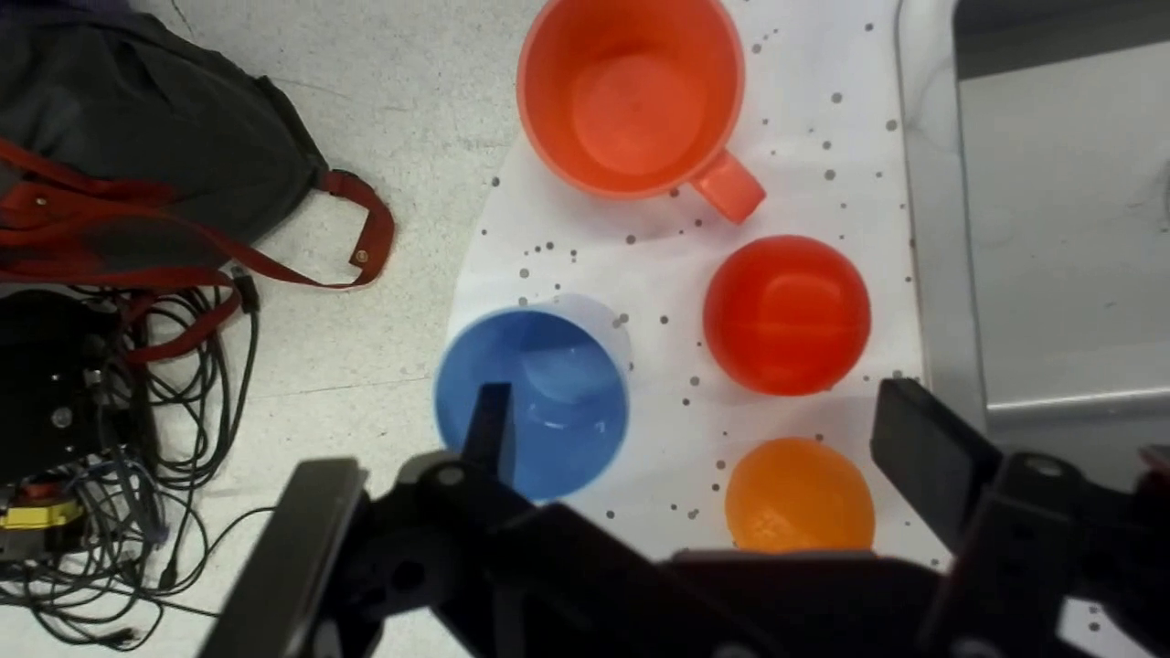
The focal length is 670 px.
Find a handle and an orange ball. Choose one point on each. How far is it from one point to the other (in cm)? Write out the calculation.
Handle: at (730, 188), depth ≈ 17.7 cm
Orange ball: at (800, 498), depth ≈ 18.7 cm
Gap across the image ≈ 8.7 cm
Depth gap = 18.7 − 17.7 = 1.0 cm
Straight-line distance = √(gap across the image² + depth gap²) = √(8.7² + 1.0²) = 8.8 cm
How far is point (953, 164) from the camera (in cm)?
19.2
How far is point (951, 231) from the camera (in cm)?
19.5
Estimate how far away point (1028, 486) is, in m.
0.102
